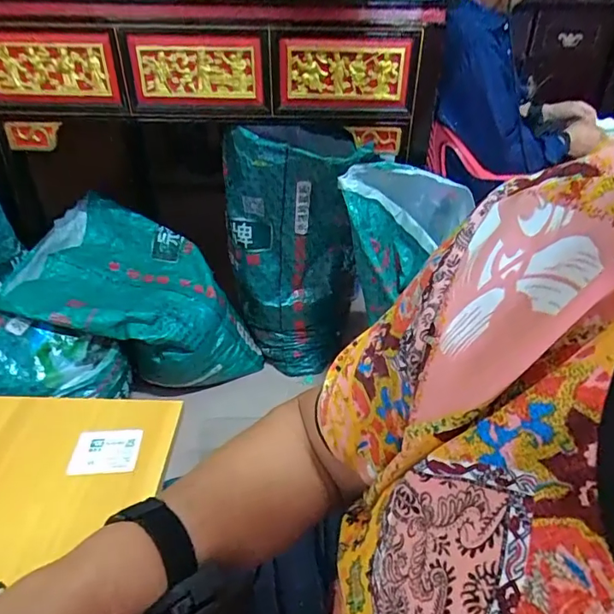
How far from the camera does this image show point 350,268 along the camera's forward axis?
1.25 meters

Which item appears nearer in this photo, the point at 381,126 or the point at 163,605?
the point at 163,605

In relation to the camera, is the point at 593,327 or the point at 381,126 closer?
the point at 593,327

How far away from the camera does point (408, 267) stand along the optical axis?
3.451 feet

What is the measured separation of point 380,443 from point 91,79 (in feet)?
3.08

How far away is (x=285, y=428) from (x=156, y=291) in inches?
33.13

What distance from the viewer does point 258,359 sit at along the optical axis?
127.8 centimetres

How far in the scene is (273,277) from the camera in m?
1.17

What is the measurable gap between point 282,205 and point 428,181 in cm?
31.2

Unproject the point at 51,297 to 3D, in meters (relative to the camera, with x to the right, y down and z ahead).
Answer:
(-0.547, -0.021, 1.031)

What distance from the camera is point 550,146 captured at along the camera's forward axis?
1124mm

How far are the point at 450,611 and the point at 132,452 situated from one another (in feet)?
1.13

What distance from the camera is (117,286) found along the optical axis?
1.11 m

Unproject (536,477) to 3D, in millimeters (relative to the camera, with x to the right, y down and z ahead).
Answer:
(90, 67, 189)

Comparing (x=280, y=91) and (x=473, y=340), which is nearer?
(x=473, y=340)

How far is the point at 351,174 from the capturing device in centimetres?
94.2

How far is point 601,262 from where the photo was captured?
19.4cm

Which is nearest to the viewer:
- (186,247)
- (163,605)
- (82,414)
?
(163,605)

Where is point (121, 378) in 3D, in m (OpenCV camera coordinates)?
(-0.405, 0.156, 1.053)

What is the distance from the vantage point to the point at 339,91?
923 millimetres

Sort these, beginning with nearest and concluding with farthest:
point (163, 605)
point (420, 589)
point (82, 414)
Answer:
point (420, 589), point (163, 605), point (82, 414)

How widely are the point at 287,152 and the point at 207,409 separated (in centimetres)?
70.1

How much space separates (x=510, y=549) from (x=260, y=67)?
0.84m
